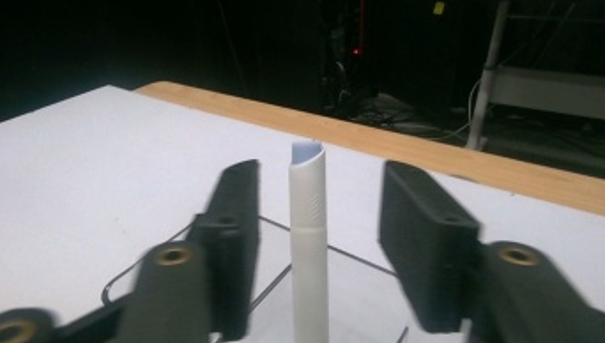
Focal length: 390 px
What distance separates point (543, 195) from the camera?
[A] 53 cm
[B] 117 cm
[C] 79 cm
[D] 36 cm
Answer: [D] 36 cm
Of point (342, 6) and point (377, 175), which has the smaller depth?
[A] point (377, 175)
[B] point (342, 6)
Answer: [A] point (377, 175)
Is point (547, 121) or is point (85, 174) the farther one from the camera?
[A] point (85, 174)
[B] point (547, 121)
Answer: [B] point (547, 121)
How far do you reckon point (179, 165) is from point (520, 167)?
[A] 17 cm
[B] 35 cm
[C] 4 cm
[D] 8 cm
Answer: [B] 35 cm
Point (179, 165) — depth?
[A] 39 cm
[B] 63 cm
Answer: [A] 39 cm
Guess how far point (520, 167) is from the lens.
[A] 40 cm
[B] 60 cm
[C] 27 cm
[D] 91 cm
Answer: [A] 40 cm
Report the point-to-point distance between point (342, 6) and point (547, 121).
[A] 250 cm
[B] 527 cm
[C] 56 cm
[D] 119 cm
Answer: [D] 119 cm
